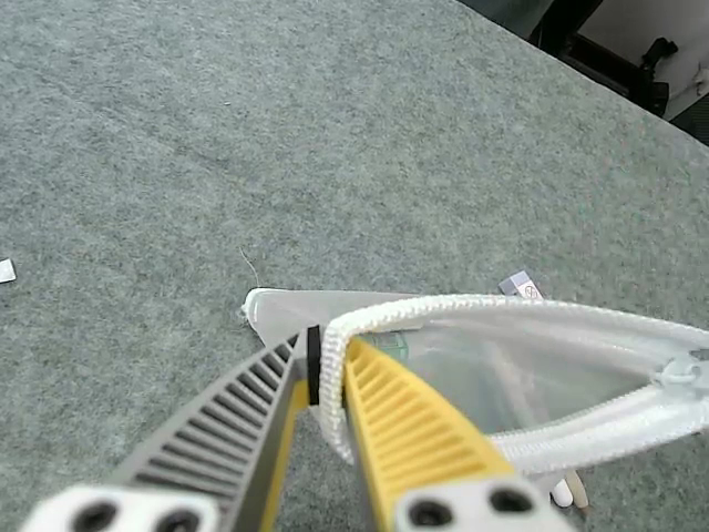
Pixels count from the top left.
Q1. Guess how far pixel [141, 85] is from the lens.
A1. About 13.4 in from the camera.

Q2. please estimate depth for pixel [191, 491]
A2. Depth: 3.3 in.

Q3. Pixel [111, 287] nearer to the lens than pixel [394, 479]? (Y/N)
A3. N.

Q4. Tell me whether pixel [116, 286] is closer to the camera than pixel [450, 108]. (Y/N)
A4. Y.

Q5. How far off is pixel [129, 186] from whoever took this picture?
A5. Estimated at 12.3 in.

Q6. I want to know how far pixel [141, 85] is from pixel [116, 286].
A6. Estimated: 5.6 in.

